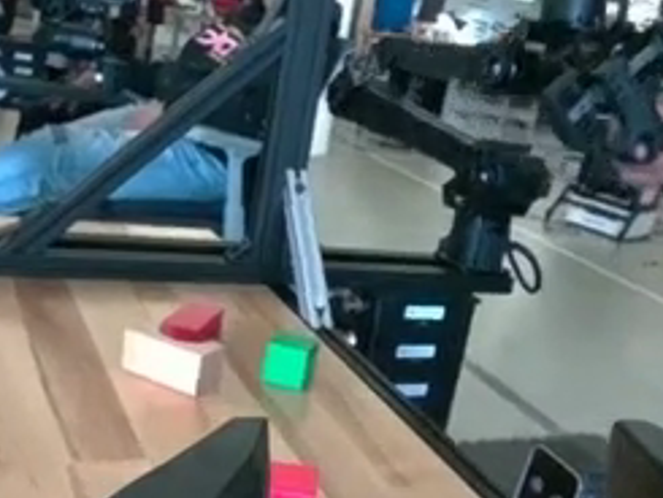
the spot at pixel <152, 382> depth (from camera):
59 centimeters.
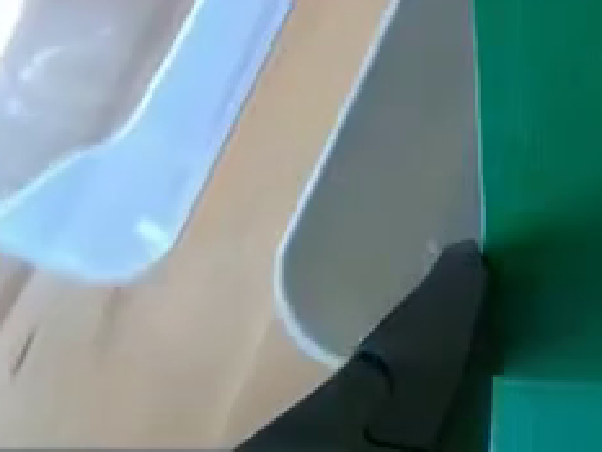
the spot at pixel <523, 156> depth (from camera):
9 centimeters.
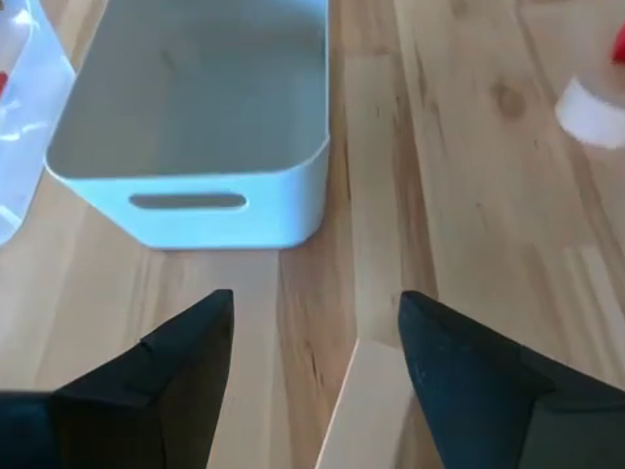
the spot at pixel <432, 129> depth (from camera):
29 centimeters.
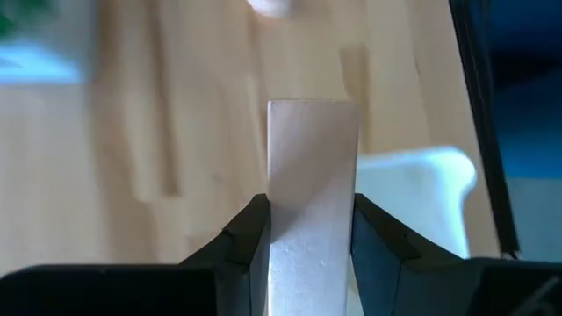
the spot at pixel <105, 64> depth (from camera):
29 centimeters.
